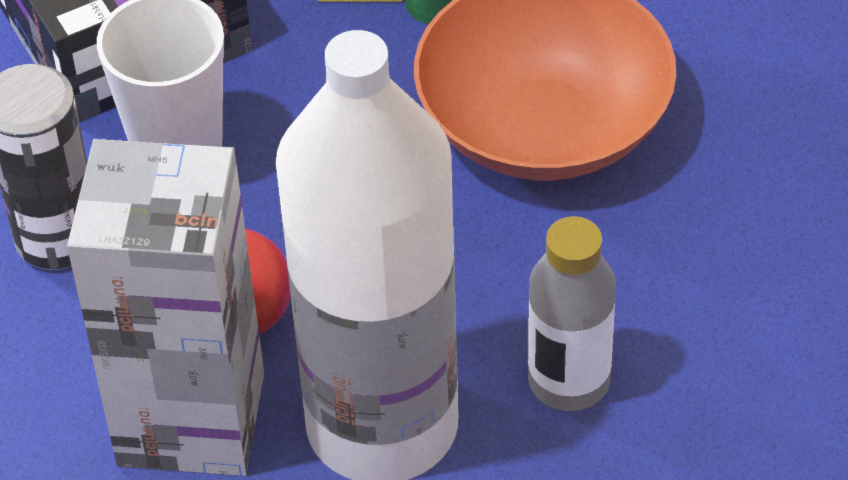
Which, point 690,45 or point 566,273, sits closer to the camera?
point 566,273

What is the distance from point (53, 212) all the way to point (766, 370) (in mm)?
426

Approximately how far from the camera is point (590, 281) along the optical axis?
1354mm

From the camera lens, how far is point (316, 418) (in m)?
1.38

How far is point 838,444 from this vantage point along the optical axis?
4.642ft

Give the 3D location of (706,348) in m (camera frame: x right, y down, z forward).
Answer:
(0.165, 0.063, 1.459)

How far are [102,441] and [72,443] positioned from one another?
1.7 centimetres

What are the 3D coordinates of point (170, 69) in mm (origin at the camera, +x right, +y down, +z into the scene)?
(-155, -105, 1530)

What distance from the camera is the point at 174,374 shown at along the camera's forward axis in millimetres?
1338

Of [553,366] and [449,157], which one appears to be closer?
[449,157]

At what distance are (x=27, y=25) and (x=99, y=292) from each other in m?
0.34

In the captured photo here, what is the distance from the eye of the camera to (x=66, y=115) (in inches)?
55.61

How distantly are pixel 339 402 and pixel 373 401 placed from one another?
2.1cm

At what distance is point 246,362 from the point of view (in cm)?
138.5

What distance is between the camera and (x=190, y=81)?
1.45 meters

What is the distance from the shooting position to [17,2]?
157.7 centimetres

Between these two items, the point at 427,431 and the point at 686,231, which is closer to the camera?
the point at 427,431
